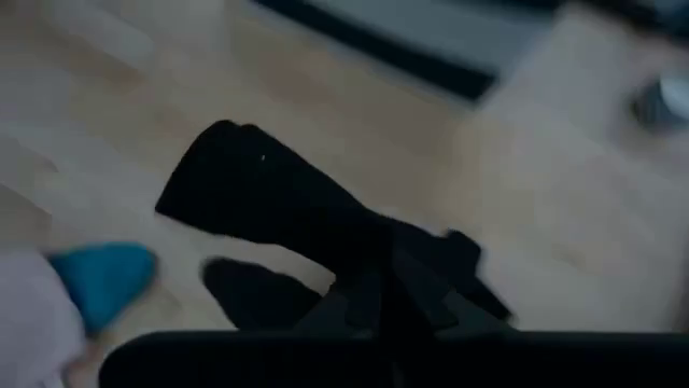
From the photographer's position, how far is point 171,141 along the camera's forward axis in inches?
14.67

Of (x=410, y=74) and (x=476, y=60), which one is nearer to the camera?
(x=476, y=60)

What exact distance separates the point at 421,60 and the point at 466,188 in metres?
0.14

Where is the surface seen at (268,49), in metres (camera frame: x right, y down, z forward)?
(-0.090, -0.170, 0.407)

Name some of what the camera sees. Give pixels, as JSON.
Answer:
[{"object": "black garment", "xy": [258, 191]}]

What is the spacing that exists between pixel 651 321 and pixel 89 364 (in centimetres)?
52.7

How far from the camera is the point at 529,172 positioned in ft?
1.25

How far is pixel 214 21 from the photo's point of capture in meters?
0.42

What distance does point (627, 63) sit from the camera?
415mm

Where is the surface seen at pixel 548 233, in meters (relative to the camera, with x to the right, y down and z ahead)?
(0.209, 0.039, 0.361)

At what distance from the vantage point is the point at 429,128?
390 mm

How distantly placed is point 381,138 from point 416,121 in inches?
1.77

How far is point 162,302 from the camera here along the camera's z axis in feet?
1.07

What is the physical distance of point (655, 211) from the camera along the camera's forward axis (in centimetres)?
37.1

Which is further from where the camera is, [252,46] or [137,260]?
[252,46]

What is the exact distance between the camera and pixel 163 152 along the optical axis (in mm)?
369

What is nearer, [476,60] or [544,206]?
[476,60]

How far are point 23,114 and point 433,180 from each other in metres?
0.45
